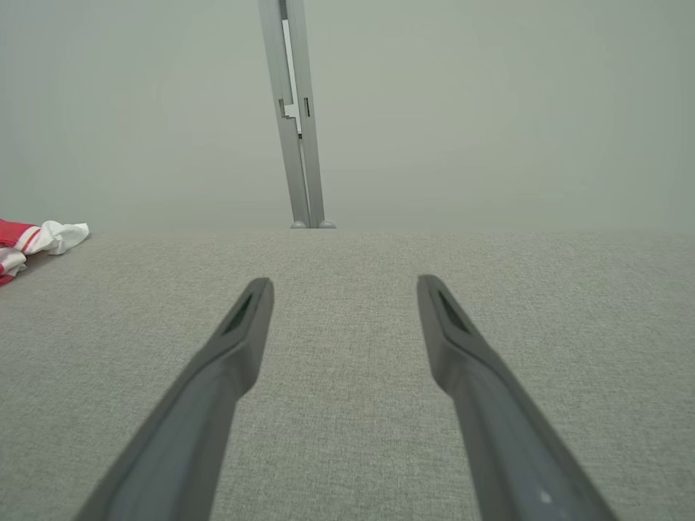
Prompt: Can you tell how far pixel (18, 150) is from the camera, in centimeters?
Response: around 80.7 centimeters

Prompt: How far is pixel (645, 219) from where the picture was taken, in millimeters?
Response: around 741 millimeters

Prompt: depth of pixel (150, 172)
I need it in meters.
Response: around 0.805 meters

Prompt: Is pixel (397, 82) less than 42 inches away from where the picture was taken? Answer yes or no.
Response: yes

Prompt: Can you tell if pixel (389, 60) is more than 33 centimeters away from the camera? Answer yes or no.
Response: yes

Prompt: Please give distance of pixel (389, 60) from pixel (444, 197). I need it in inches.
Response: around 11.4 inches

